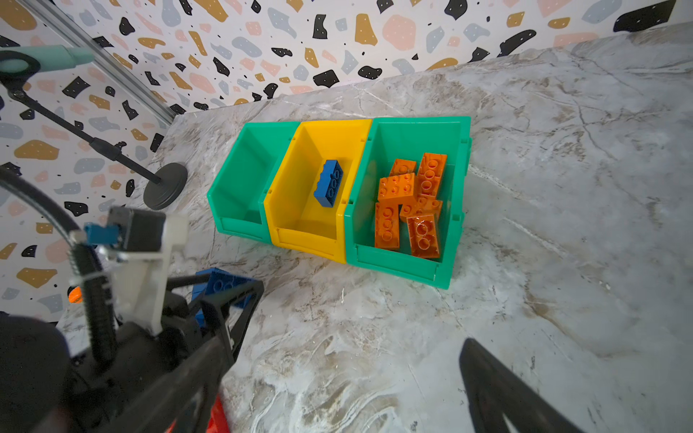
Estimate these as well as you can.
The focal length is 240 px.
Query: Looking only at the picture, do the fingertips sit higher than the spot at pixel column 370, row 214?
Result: no
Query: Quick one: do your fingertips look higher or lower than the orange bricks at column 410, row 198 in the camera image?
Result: lower
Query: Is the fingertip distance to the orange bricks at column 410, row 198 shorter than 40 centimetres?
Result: yes
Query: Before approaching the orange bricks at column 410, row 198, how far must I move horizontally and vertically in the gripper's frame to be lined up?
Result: right by 8.5 centimetres and down by 3.1 centimetres
